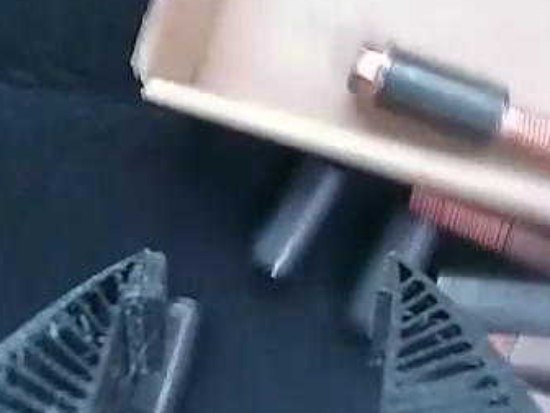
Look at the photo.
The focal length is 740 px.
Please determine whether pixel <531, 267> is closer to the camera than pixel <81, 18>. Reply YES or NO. YES.
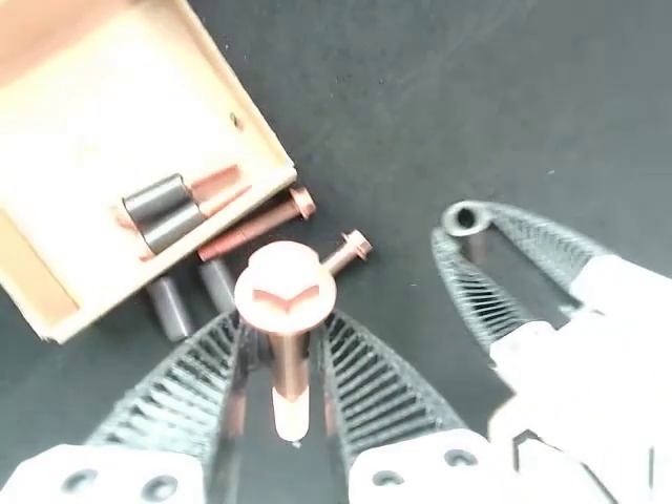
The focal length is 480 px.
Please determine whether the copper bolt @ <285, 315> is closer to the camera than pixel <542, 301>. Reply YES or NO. YES.
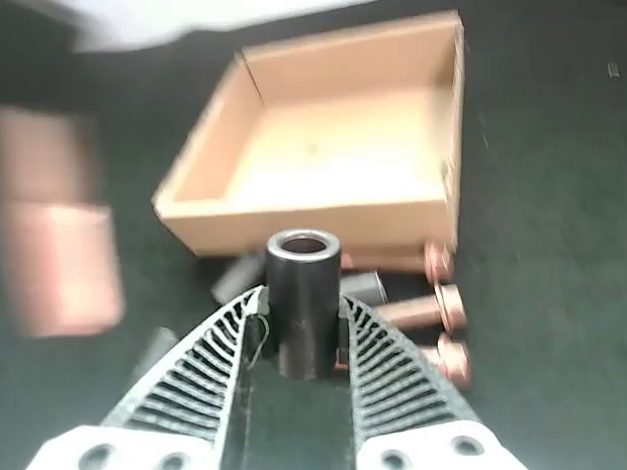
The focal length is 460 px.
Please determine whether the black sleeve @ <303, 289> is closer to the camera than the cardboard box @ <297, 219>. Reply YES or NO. YES.
